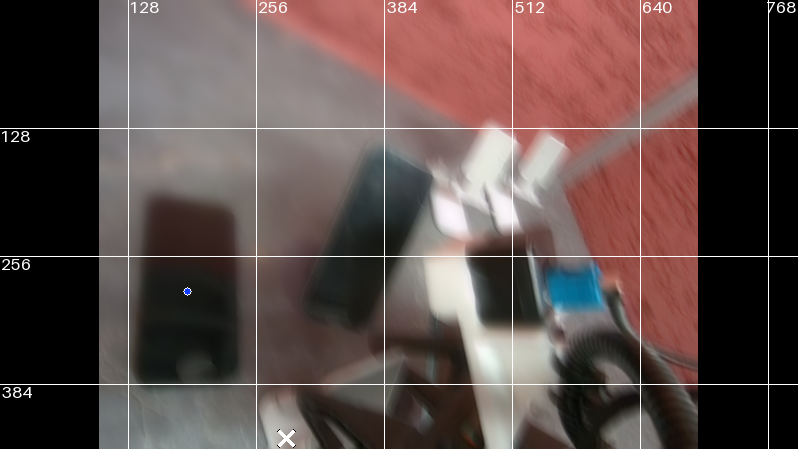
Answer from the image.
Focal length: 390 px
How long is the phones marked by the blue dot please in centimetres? 14.6 cm.
